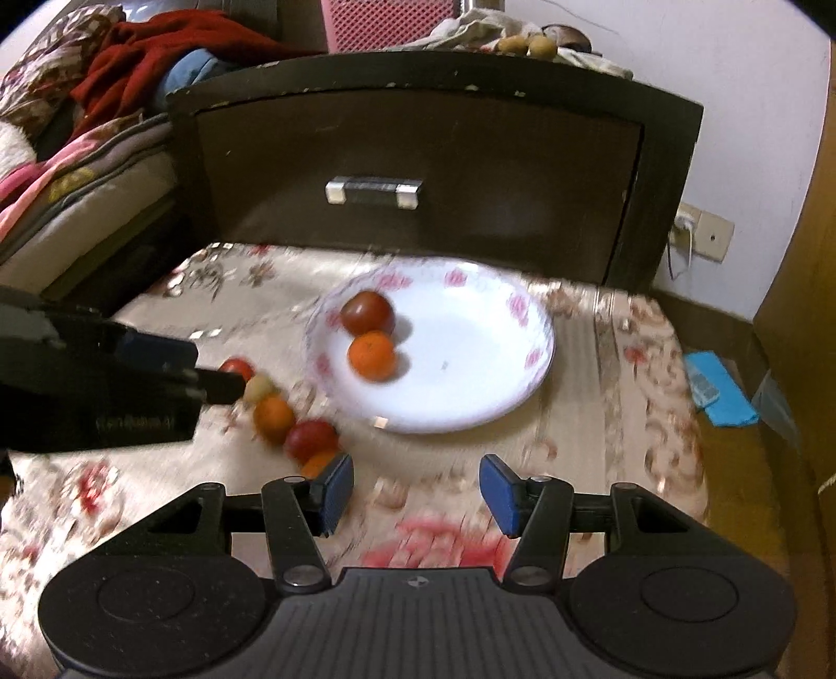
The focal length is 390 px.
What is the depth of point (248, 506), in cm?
7.9
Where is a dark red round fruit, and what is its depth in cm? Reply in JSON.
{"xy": [367, 312], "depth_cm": 27.7}
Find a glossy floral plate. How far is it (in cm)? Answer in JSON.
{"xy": [474, 340], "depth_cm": 29.6}
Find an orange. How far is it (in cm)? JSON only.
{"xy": [372, 359], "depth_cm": 25.9}
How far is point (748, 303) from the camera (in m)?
0.61
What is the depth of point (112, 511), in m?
0.20
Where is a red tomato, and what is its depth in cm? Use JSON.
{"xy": [236, 361], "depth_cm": 26.7}
